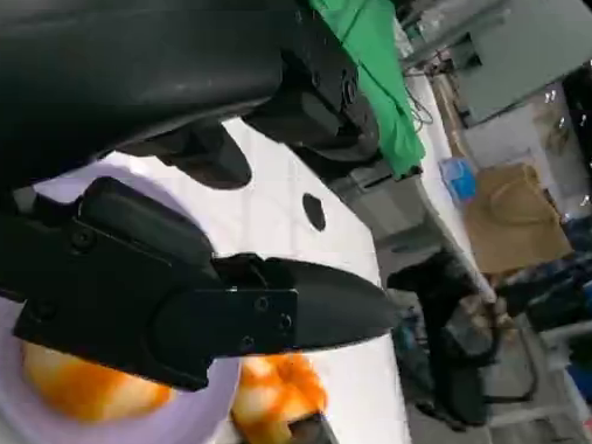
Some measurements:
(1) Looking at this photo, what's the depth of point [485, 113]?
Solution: about 121.7 cm
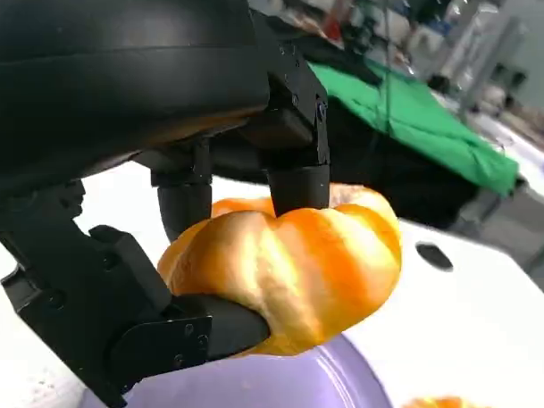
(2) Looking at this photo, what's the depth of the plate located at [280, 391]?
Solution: about 25.1 cm
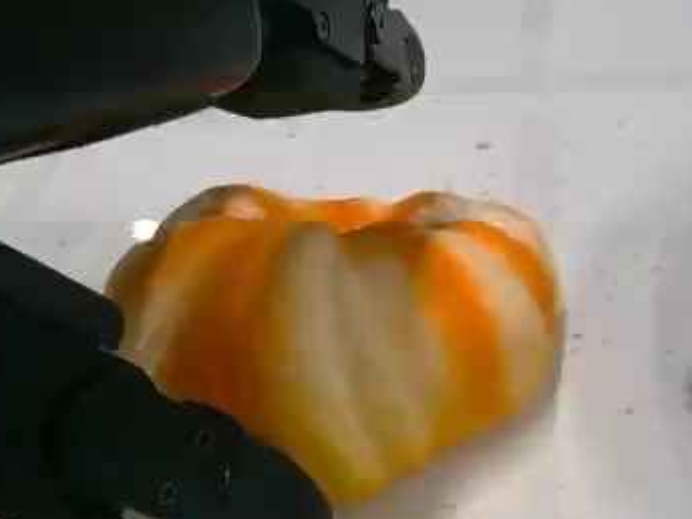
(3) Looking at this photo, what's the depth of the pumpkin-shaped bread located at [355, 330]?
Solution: about 14.8 cm
